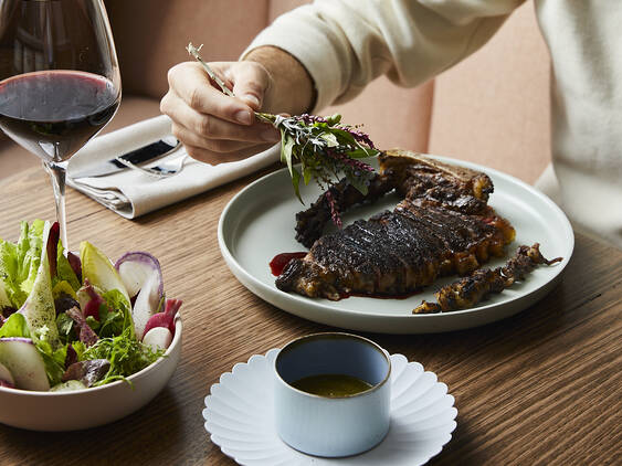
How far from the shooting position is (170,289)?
108 centimetres

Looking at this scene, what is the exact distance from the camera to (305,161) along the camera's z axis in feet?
3.55

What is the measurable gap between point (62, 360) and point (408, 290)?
0.50m

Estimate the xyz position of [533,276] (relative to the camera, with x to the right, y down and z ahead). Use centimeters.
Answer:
(32, 6, 110)

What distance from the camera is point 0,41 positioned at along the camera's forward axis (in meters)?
0.84

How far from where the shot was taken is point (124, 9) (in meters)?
2.75

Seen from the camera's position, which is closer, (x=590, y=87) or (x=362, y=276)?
(x=362, y=276)

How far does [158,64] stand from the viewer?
8.92ft

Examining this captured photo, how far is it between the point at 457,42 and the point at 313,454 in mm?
1230

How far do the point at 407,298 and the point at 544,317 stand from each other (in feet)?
0.61

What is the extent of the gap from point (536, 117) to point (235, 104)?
1.40 m

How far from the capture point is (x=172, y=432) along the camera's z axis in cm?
82

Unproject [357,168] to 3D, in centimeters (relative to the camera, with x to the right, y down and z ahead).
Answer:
(6, -9, 108)

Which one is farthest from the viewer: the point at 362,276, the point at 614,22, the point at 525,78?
the point at 525,78

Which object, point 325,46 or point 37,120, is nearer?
point 37,120

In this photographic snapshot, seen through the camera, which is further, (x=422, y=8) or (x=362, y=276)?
(x=422, y=8)

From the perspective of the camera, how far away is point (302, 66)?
1528 mm

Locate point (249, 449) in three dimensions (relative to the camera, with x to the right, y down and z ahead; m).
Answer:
(-0.06, 0.21, 0.76)

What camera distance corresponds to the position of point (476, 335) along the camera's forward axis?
100cm

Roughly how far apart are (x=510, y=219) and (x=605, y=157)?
33 centimetres

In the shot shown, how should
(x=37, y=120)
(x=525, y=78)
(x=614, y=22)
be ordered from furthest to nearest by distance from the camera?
(x=525, y=78), (x=614, y=22), (x=37, y=120)

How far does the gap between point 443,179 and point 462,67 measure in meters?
1.29

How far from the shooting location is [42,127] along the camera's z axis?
870 millimetres
